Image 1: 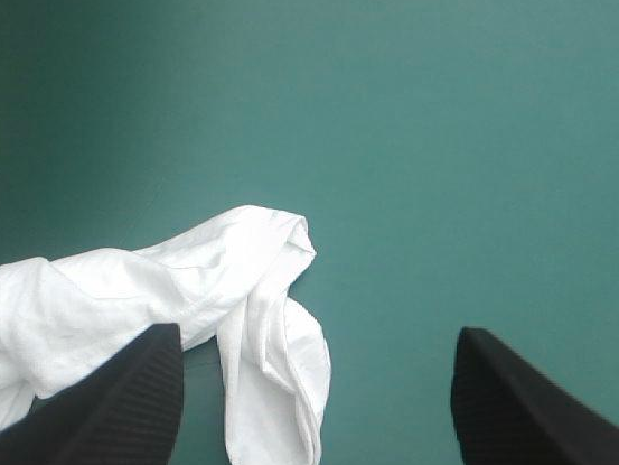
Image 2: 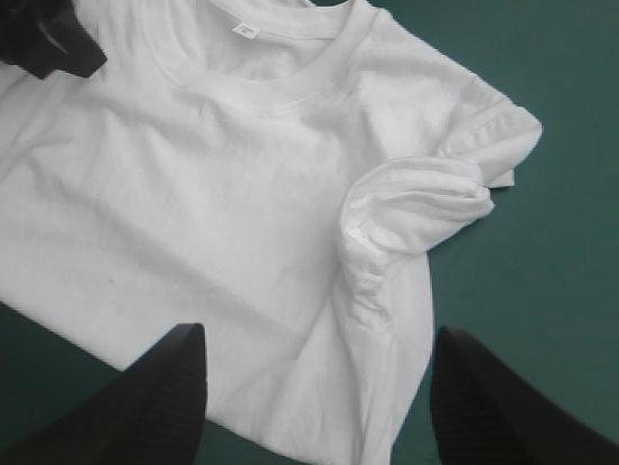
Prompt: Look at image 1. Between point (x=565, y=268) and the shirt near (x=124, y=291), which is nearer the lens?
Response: The shirt near (x=124, y=291)

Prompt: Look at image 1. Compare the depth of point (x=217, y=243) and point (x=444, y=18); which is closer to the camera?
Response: Point (x=217, y=243)

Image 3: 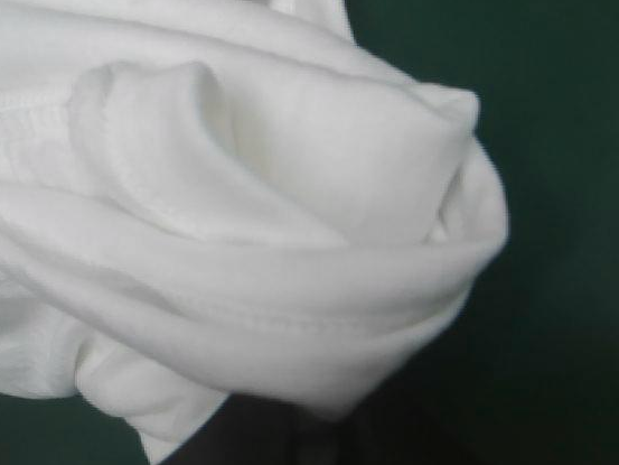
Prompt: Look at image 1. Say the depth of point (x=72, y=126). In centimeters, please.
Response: 41.3 centimetres

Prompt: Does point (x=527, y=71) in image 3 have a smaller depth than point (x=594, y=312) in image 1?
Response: Yes

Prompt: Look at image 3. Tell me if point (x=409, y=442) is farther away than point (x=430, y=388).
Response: No

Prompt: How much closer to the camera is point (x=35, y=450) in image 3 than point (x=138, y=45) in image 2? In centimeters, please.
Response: 19.2 centimetres

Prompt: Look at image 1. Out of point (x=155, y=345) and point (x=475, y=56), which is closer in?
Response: Point (x=155, y=345)

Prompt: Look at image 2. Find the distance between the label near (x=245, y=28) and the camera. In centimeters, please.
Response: 40.6 centimetres

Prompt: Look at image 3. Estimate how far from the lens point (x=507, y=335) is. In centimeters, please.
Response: 10.4 centimetres

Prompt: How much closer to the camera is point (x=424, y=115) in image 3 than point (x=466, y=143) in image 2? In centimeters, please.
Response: 25.1 centimetres

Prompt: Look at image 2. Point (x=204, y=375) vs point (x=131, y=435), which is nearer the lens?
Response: Point (x=131, y=435)

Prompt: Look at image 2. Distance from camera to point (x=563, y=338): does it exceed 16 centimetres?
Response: Yes

